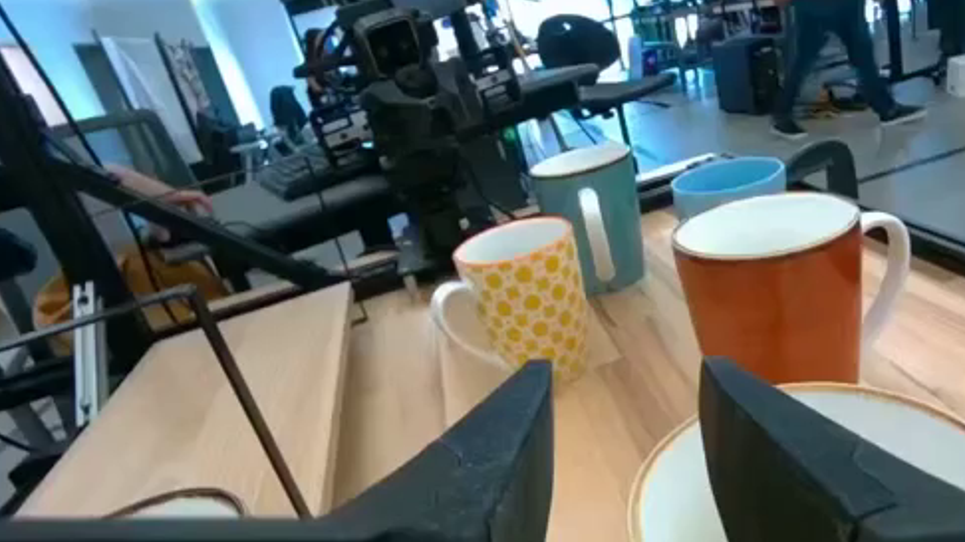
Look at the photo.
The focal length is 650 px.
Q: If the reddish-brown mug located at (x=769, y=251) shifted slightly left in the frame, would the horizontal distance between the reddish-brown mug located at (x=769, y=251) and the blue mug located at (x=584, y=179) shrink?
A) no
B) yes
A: B
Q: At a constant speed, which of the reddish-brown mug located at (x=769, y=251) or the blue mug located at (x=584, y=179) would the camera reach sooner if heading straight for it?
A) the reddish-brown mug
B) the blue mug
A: A
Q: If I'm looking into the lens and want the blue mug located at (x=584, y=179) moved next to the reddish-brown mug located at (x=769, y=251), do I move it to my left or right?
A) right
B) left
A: B
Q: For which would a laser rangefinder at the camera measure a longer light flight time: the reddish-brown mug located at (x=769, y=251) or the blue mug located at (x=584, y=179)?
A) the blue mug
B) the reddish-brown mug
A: A
